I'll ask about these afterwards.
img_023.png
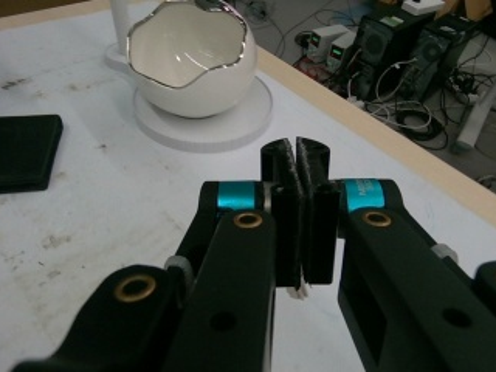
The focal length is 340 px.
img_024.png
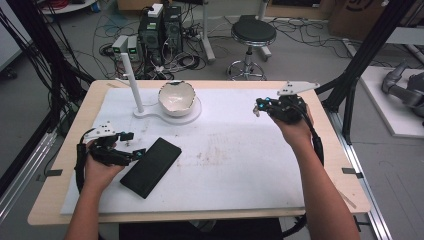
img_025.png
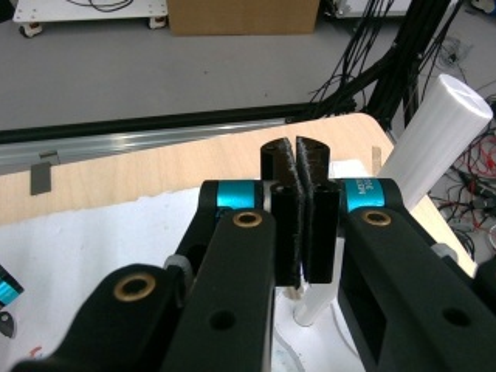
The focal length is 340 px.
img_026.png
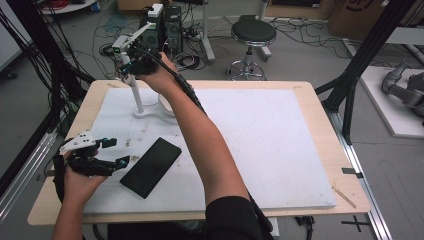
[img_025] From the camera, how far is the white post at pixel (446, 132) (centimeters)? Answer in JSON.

{"value_cm": 11}

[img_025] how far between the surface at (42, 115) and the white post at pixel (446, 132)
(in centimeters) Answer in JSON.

{"value_cm": 153}

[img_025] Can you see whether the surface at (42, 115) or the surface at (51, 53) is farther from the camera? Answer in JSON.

{"value": "surface at (51, 53)"}

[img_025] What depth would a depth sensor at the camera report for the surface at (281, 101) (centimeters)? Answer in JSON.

{"value_cm": 148}

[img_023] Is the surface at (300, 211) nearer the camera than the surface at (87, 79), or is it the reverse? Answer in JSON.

{"value": "surface at (300, 211)"}

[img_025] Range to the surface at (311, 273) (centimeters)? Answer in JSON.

{"value_cm": 9}

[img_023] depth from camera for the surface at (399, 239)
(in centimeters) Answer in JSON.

{"value_cm": 7}

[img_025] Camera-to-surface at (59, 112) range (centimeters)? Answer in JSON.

{"value_cm": 136}

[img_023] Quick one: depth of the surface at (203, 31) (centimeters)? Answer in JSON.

{"value_cm": 39}

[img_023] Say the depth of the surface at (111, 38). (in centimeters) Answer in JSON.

{"value_cm": 52}

